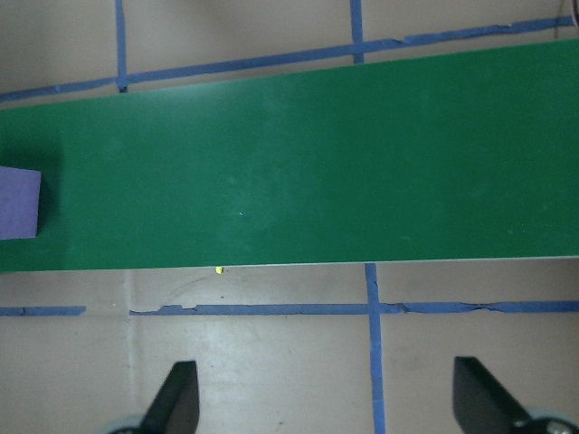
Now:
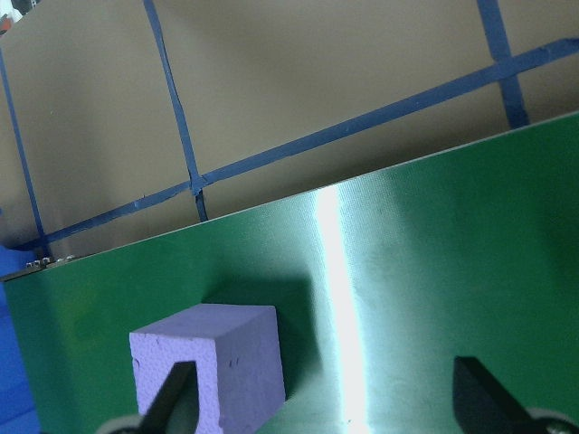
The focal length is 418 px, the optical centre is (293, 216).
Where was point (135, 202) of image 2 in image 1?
[57, 87]
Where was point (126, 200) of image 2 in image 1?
[49, 82]
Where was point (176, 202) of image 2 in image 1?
[100, 92]
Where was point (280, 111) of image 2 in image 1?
[207, 39]
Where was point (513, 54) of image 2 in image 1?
[364, 40]
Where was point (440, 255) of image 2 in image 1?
[298, 133]
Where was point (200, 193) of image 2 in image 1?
[125, 87]
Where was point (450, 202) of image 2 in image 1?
[310, 102]
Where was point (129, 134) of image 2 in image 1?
[67, 27]
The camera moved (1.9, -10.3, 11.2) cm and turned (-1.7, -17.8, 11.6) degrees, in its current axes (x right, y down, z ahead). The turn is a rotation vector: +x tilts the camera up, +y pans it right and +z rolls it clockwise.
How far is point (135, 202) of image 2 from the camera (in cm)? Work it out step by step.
In image 1: (57, 87)
Lens distortion: small
With the camera's turn undone = (57, 87) rotated by (1.7, 17.8, -11.6) degrees = (186, 122)
Disparity in y = 122 − 202 = -80 px
Pixels from centre = 122 − 216 = -94 px
Depth = (focal length × move down − pixels from centre × move ahead) ÷ disparity = (418 × (-10.3) − (-94) × 11.2) ÷ (-80) = (-4305.4 − (-1052.8)) ÷ (-80) = -3252.6 ÷ (-80) = 40.7 cm
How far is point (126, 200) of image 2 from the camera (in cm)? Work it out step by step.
In image 1: (49, 82)
Lens distortion: small
With the camera's turn undone = (49, 82) rotated by (1.7, 17.8, -11.6) degrees = (179, 120)
Disparity in y = 120 − 200 = -80 px
Pixels from centre = 120 − 216 = -96 px
Depth = (focal length × move down − pixels from centre × move ahead) ÷ disparity = (418 × (-10.3) − (-96) × 11.2) ÷ (-80) = (-4305.4 − (-1075.2)) ÷ (-80) = -3230.2 ÷ (-80) = 40.4 cm
